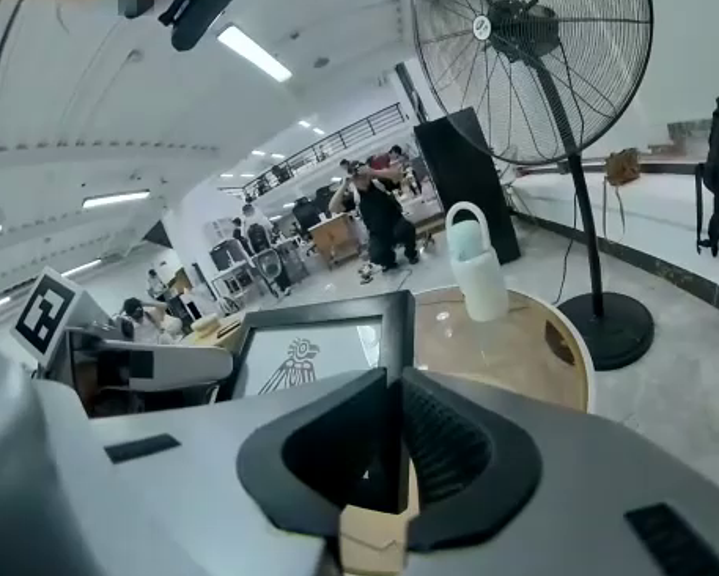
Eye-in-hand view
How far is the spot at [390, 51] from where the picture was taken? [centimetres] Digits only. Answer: 253.0
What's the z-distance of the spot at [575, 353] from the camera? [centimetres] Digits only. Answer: 25.7
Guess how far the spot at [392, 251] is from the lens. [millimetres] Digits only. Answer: 2430
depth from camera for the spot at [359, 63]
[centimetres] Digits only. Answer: 269.6
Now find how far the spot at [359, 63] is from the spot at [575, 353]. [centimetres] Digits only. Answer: 426.0
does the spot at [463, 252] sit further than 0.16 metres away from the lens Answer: yes
